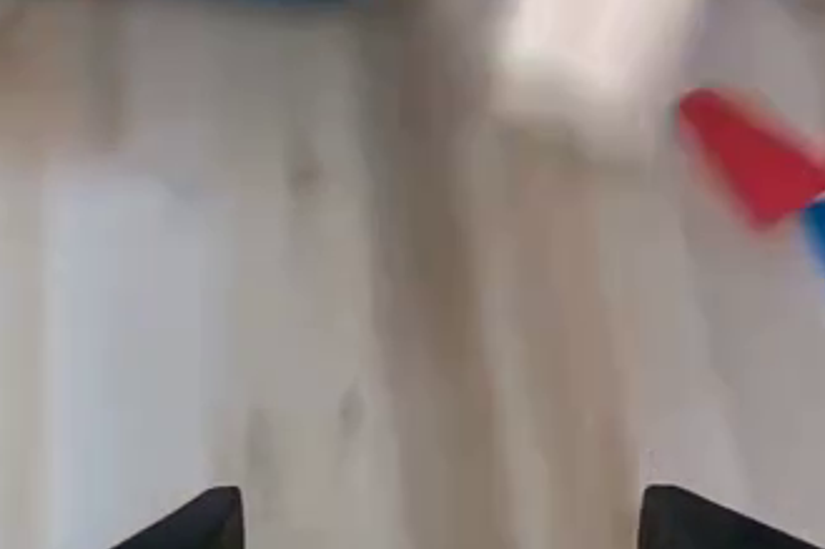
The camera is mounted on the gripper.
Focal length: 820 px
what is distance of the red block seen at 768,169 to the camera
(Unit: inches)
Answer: 11.9
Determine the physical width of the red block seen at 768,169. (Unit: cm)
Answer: 3.0
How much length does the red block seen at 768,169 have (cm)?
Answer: 5.4
